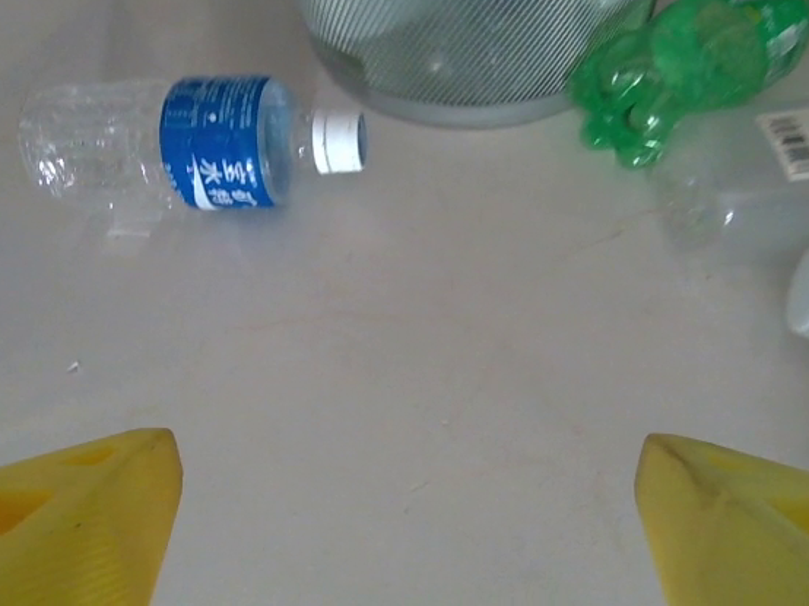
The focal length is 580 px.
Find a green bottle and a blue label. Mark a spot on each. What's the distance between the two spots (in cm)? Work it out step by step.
Green bottle: at (741, 29), depth ≈ 25.5 cm
Blue label: at (208, 132), depth ≈ 25.2 cm
Gap in the image plane ≈ 24.2 cm
Depth gap = 25.5 - 25.2 = 0.3 cm
Total distance = sqrt(gap in the image plane^2 + depth gap^2) = sqrt(24.2^2 + 0.3^2) = 24.2 cm
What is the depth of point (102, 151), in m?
0.265
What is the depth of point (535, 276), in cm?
26.5
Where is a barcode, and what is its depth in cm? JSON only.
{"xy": [792, 139], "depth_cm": 22.0}
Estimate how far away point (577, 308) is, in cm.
25.5
